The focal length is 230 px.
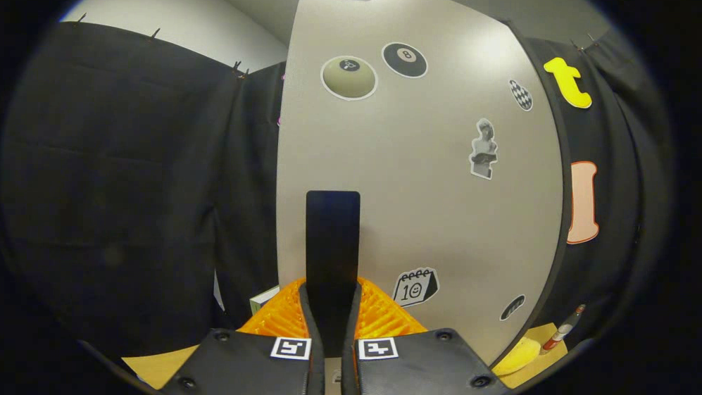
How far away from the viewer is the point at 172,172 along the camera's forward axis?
0.722 metres

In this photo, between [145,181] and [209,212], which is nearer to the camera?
[145,181]

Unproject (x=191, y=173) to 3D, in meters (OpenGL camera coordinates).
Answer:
(-0.669, 0.106, -0.798)

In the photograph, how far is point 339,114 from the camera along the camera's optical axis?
14.8 cm

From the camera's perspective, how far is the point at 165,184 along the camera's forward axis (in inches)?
27.27

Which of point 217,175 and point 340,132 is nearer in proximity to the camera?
point 340,132

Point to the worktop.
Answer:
(162, 366)

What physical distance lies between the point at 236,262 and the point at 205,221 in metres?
0.243

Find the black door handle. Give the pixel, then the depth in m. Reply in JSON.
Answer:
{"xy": [331, 253], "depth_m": 0.125}

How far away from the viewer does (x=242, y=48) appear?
123.1 centimetres

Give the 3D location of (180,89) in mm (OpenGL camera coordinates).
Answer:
(-767, 554, -716)

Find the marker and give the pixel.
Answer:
[562,331]

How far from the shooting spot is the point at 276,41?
1572mm

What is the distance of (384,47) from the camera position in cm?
15.3

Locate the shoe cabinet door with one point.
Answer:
(415, 189)

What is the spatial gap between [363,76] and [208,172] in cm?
96.5

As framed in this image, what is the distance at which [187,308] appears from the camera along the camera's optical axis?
68.7cm

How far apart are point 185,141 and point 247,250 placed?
0.605 meters

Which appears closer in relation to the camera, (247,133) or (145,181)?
(145,181)

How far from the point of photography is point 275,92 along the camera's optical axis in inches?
37.31

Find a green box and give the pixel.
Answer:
(263,298)

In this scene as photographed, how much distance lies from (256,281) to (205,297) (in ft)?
0.890
